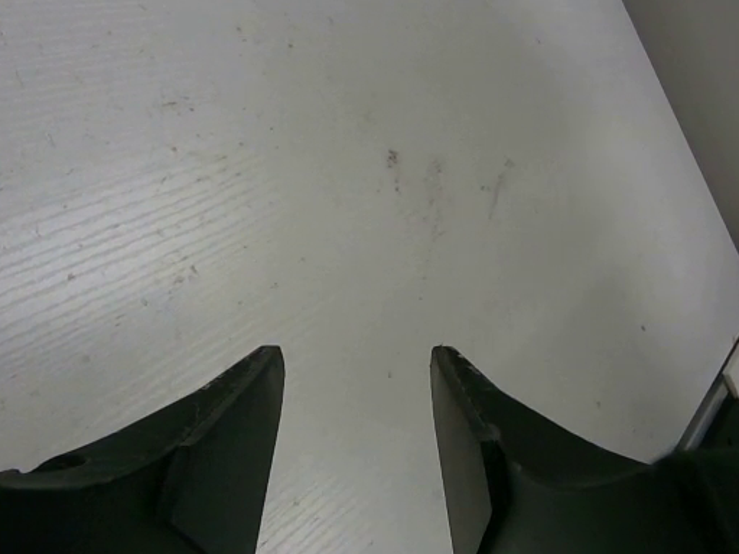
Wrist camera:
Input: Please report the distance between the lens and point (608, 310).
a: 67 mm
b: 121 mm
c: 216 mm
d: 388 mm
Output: d
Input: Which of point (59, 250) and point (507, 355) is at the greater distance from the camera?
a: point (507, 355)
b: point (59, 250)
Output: a
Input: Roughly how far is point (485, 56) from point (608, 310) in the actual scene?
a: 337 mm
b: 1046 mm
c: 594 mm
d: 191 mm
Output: d
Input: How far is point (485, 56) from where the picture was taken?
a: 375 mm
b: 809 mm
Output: a
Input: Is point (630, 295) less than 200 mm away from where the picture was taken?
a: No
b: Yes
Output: a
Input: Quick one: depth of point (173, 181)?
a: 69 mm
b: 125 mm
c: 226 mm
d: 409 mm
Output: c
